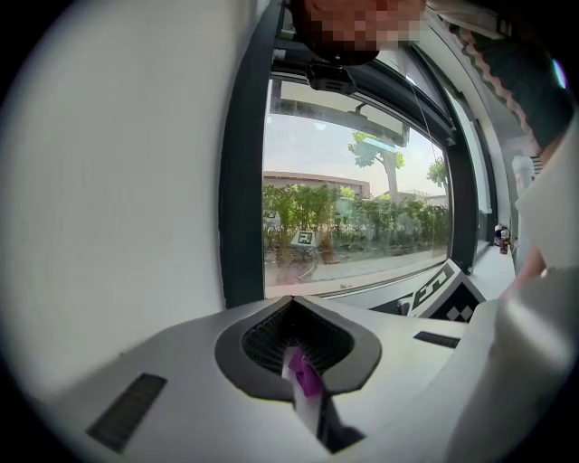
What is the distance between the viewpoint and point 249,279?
13.6 cm

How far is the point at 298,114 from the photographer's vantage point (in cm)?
27.5

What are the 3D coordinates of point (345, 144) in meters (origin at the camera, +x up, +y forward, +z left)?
(0.219, 0.306, -0.141)

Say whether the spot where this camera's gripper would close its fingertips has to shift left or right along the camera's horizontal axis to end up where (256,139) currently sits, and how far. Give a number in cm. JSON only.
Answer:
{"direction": "left", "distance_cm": 4.4}

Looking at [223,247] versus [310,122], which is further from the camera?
[310,122]

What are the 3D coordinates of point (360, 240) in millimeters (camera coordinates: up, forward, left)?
(-29, 332, -182)

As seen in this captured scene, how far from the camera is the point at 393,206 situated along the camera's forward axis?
0.350m

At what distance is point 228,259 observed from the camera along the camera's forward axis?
130 mm

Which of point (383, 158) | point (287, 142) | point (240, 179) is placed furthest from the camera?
point (383, 158)

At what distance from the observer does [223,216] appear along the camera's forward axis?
0.127 m

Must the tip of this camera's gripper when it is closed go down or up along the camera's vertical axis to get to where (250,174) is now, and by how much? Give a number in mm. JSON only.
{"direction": "up", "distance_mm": 109}

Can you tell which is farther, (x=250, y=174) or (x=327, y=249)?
(x=327, y=249)

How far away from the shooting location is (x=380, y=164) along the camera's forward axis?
0.333 meters

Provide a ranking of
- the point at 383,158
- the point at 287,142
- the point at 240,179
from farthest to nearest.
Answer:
the point at 383,158 → the point at 287,142 → the point at 240,179

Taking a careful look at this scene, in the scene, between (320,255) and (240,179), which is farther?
(320,255)

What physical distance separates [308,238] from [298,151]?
0.198m

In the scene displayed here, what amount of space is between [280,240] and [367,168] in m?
0.300

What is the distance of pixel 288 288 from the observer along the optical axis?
0.294 meters

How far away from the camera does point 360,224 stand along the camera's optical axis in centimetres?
33.0

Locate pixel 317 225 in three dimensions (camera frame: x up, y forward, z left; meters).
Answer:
(0.008, 0.305, -0.060)

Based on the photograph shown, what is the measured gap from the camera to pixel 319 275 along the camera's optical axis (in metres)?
0.313

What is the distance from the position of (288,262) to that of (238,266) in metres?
0.174

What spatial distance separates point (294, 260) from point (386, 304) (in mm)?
234

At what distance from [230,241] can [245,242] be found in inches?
0.61

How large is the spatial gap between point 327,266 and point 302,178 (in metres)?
0.213

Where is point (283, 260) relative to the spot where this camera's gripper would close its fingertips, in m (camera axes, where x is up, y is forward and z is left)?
(-0.016, 0.183, 0.023)

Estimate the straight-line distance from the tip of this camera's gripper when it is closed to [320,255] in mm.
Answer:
212
